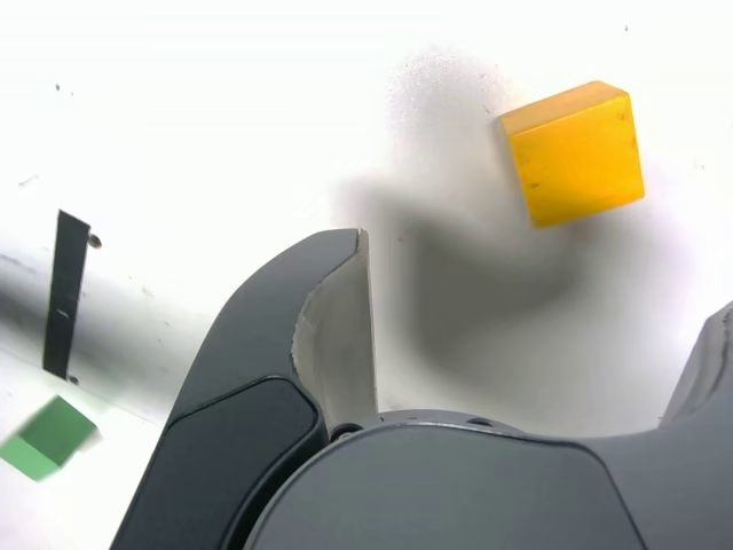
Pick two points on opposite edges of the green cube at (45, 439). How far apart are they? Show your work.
Actual size ≈ 4.0 cm
Endpoints: (28, 420), (65, 460)
Size in pixels = √((65 − 28)² + (460 − 420)²) = 54 px
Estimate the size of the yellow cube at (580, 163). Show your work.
Actual size ≈ 5.1 cm
Endpoints: (557, 94), (597, 212)
Size in pixels = √((597 − 557)² + (212 − 94)²) = 125 px
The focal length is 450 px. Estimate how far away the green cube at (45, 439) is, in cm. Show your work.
Depth = focal length × actual size / size in pixels = 450 × 4.0 / 54 = 33.3 cm
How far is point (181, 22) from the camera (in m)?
0.198
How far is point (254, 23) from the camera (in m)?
0.193
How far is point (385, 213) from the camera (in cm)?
22.7
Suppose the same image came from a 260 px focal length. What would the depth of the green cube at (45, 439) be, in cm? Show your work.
Depth = focal length × actual size / size in pixels = 260 × 4.0 / 54 = 19.3 cm
